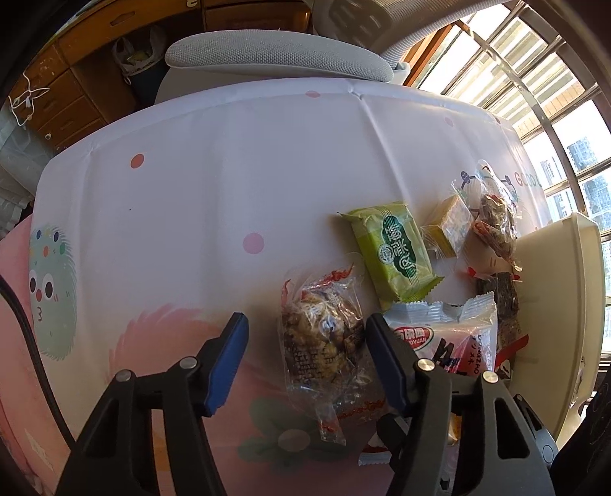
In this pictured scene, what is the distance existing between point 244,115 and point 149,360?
183 millimetres

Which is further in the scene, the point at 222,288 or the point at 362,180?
the point at 362,180

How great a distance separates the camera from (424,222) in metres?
0.155

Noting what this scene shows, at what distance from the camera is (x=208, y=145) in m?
0.141

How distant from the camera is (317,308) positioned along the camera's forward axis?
0.108 m

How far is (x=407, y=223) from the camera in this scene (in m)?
0.133

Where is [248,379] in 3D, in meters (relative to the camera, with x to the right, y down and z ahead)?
(-0.033, 0.071, 0.122)

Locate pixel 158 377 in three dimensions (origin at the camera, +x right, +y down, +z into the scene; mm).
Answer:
(-54, 44, 66)

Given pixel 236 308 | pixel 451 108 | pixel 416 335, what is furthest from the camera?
pixel 451 108

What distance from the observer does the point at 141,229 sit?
0.413 ft

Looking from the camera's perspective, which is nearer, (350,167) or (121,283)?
(121,283)

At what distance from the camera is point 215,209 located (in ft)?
0.443

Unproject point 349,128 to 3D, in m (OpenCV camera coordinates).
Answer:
(0.035, -0.101, 0.160)

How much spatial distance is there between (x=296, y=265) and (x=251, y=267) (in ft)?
0.084

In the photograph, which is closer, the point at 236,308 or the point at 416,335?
the point at 416,335

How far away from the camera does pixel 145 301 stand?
4.71 inches

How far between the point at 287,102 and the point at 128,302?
0.185m

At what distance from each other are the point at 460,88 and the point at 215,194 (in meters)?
0.649

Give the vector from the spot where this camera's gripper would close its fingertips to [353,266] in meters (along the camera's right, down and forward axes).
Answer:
(0.031, -0.030, 0.011)

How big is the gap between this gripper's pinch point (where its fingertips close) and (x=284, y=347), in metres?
0.024

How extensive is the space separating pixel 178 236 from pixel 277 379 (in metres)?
0.105

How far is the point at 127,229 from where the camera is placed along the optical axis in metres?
0.124

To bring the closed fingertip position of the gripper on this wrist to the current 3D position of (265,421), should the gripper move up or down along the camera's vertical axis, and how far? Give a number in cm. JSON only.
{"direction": "down", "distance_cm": 6.6}

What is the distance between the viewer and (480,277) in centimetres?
15.1

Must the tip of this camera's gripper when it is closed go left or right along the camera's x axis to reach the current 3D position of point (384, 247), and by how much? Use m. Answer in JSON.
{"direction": "right", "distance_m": 0.046}

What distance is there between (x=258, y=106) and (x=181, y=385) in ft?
0.601

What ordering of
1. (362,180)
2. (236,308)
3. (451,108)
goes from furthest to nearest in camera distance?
(451,108) > (362,180) > (236,308)
